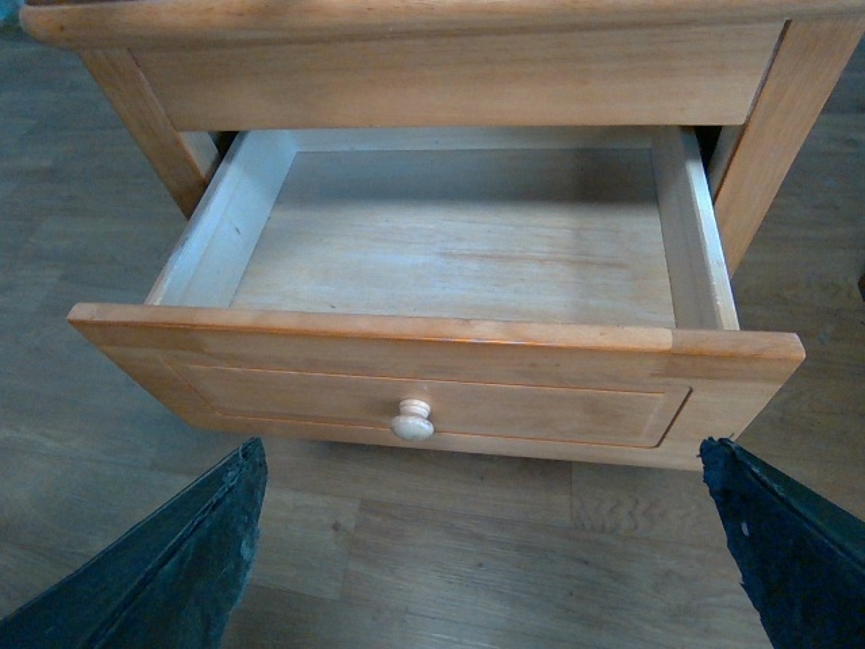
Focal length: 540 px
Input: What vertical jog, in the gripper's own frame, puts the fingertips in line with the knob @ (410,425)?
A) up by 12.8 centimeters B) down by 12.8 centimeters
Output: B)
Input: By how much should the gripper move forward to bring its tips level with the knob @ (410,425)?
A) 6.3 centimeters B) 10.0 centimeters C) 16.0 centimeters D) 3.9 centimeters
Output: C)
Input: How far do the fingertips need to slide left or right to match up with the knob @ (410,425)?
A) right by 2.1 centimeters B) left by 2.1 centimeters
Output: B)
